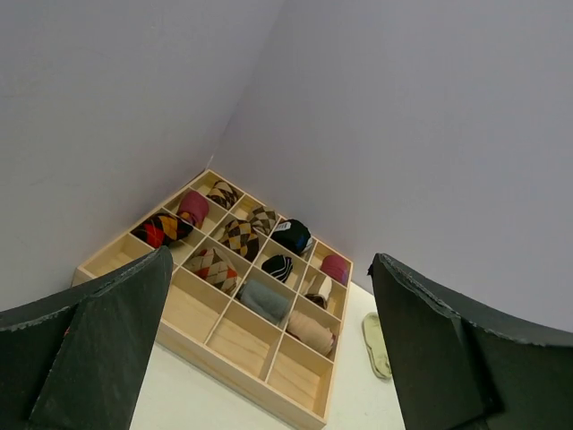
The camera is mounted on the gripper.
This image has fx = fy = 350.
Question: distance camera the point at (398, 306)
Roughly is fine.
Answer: About 0.12 meters.

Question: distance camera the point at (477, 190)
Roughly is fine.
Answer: About 0.74 meters.

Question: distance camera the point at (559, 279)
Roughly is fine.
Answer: About 0.78 meters.

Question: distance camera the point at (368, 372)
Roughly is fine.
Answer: About 0.72 meters.

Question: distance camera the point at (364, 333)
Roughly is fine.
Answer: About 0.80 meters.

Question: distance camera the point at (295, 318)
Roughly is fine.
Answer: About 0.65 meters.

